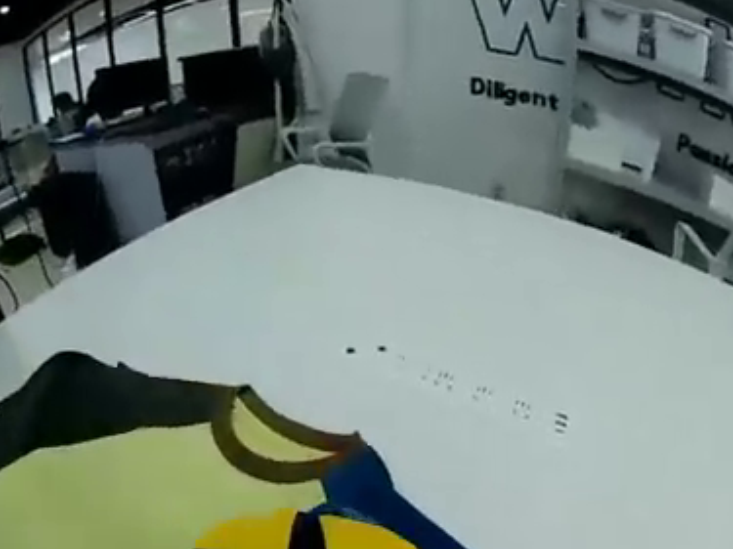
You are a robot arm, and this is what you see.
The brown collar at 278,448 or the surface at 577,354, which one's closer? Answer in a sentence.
The brown collar at 278,448 is nearer the lens.

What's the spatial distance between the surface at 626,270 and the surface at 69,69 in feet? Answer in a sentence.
I'd say 20 ft.

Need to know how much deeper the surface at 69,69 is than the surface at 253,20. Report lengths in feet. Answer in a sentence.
It's 3 ft farther away.

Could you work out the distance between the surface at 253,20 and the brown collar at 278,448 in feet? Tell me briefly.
About 12 ft apart.

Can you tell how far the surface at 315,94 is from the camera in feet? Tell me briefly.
About 8 ft from the camera.

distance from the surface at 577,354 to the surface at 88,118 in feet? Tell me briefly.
Somewhere around 9 ft.

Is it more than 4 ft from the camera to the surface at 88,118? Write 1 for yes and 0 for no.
1

